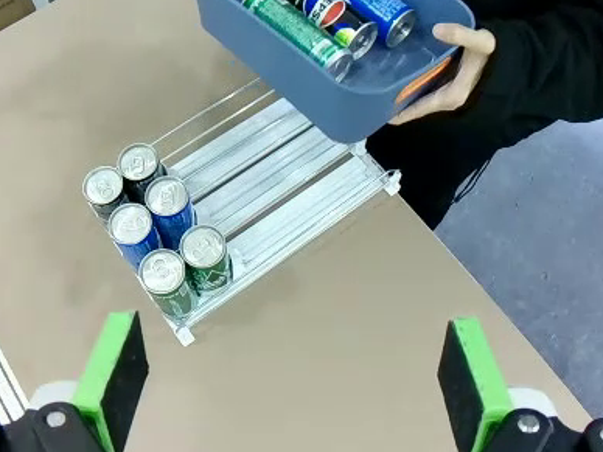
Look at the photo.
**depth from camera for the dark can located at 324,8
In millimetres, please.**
Its depth is about 586 millimetres.

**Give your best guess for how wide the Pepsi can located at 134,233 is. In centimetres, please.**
Around 6.4 centimetres, I'd say.

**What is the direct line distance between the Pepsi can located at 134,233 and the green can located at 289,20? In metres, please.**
About 0.295 metres apart.

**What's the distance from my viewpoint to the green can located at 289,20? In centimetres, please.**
That's 58.8 centimetres.

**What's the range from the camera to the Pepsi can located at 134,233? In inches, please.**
Looks like 24.5 inches.

